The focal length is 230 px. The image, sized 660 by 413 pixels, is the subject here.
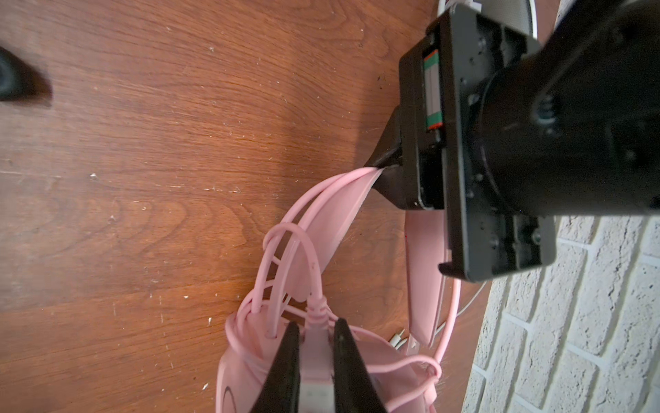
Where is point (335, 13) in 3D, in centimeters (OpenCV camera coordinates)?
(1.7, -15.0, 19.8)

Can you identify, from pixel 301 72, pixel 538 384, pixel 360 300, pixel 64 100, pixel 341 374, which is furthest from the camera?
pixel 538 384

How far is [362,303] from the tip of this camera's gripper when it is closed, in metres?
0.205

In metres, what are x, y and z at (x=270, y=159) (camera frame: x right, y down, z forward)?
(-0.038, -0.032, 0.190)

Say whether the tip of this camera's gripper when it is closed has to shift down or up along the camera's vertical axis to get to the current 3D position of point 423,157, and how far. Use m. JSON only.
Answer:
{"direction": "up", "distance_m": 0.069}

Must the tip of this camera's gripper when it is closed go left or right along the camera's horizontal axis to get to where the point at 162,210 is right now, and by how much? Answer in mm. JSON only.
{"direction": "left", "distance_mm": 103}

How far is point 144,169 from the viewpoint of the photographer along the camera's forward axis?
14.8 centimetres

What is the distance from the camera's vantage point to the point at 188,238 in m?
0.168

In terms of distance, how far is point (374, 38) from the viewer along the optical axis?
222 millimetres

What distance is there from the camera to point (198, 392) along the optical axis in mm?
192

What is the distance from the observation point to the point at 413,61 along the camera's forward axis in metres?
0.106

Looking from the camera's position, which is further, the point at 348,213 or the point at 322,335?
the point at 348,213

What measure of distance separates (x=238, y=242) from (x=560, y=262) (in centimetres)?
58.3

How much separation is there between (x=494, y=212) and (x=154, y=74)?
0.640 feet

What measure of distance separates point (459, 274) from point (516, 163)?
41 millimetres

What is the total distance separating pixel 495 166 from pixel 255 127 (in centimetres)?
15.3

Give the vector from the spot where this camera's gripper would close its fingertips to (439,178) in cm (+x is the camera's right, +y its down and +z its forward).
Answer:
(5.7, -6.0, 1.1)

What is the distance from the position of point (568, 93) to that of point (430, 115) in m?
0.041

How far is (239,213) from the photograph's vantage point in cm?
18.4

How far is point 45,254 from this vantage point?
13.2 centimetres

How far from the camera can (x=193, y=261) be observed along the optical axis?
173 millimetres

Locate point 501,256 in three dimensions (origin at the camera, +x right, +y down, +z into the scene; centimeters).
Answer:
(7.8, 2.2, 9.8)

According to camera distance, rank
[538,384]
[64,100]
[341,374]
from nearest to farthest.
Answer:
[341,374], [64,100], [538,384]

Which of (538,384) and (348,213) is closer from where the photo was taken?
(348,213)

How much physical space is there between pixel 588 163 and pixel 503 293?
583mm

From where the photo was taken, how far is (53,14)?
11.8 cm

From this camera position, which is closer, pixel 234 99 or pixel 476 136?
pixel 476 136
